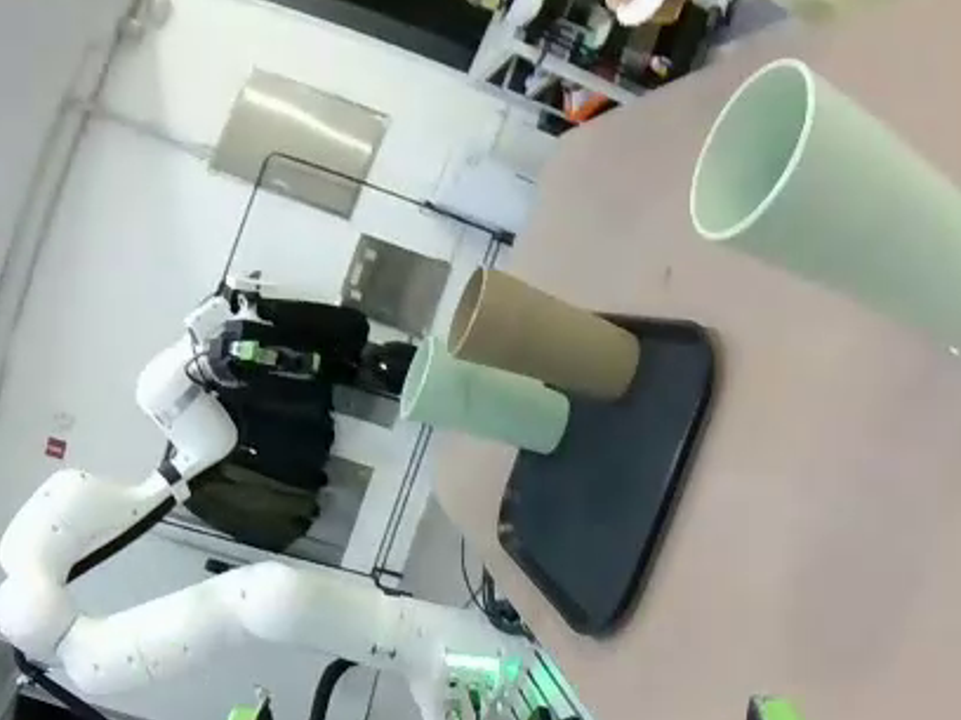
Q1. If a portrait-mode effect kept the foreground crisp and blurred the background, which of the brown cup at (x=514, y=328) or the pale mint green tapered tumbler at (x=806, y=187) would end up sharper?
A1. the pale mint green tapered tumbler

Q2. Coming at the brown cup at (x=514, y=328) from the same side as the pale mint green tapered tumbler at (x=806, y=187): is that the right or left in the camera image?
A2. right

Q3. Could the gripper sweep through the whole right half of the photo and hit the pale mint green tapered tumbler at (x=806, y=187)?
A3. yes

